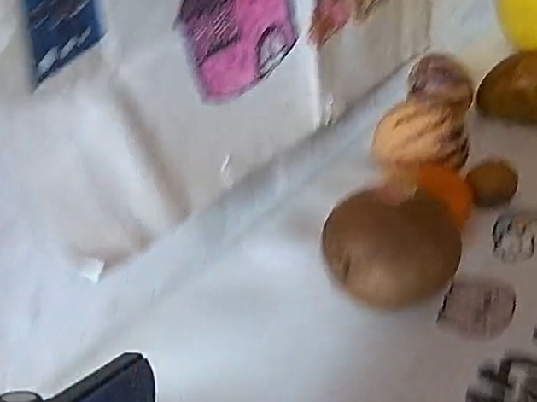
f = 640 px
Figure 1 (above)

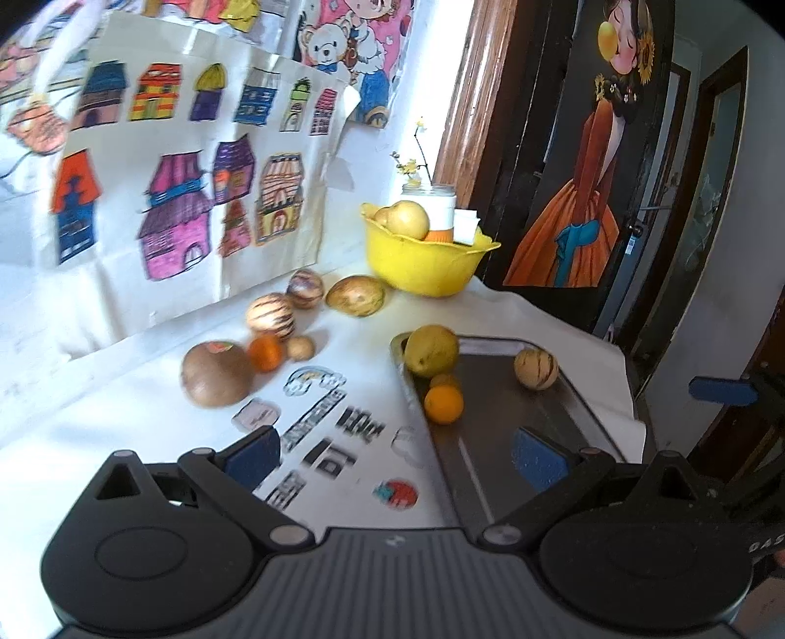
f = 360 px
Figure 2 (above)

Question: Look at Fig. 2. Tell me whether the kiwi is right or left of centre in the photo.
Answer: left

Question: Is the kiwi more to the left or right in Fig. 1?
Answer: right

